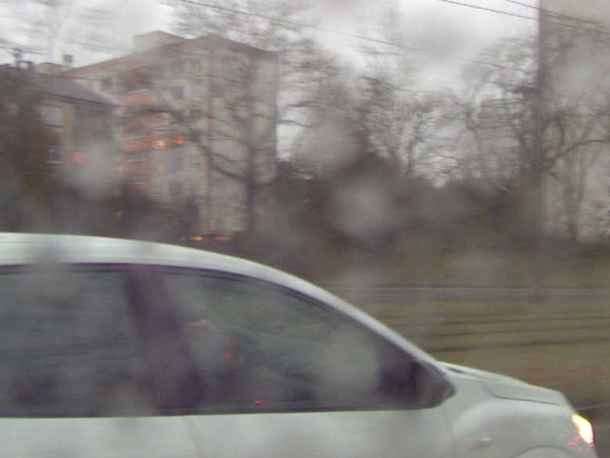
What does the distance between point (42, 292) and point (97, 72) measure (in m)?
14.3

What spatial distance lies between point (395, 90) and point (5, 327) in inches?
762

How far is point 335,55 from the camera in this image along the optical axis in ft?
22.5

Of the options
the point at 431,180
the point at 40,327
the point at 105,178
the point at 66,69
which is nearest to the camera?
the point at 40,327

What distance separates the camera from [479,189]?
42251 mm

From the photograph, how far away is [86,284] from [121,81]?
1454 cm

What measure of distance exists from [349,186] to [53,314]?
1426 inches

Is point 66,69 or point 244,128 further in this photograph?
point 244,128

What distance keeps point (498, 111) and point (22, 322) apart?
53.7m

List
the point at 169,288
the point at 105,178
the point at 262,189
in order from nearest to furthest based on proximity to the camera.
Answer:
the point at 169,288
the point at 105,178
the point at 262,189

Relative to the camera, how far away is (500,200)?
43059 millimetres

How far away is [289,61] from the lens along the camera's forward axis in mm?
7055

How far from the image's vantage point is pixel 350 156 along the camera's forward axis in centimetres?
3943

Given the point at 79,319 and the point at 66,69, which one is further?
the point at 66,69

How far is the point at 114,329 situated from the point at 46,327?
0.19m

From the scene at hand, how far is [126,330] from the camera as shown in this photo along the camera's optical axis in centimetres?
218

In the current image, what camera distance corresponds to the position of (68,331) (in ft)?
7.06

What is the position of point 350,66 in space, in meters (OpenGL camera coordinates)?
(0.39, 1.39, -7.04)

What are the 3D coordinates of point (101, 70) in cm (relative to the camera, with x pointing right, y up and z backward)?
(-421, 315, -1563)

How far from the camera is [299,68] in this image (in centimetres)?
685

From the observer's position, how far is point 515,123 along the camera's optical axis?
5315cm

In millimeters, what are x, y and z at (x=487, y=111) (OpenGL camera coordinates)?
(11898, 7469, -53745)

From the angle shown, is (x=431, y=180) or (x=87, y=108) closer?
(x=431, y=180)
